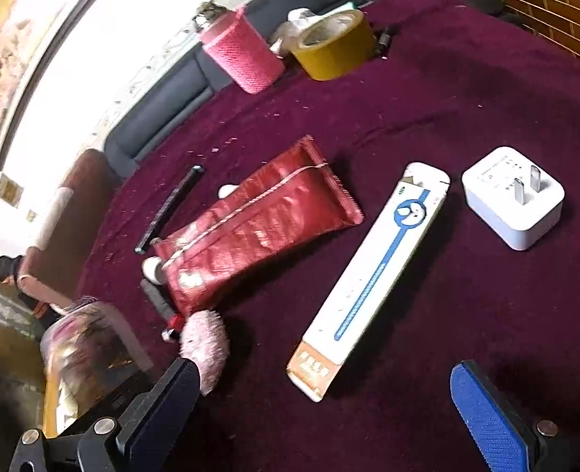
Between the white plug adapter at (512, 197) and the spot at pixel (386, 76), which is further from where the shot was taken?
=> The spot at pixel (386, 76)
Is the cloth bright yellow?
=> No, the cloth is dark purple.
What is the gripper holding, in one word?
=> Nothing
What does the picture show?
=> Small items, including a shiny red pouch, a long white packet with a blue stripe and a white plug adapter, lie on a dark purple cloth.
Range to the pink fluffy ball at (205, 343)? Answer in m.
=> 0.193 meters
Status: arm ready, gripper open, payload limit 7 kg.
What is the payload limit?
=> 7 kg
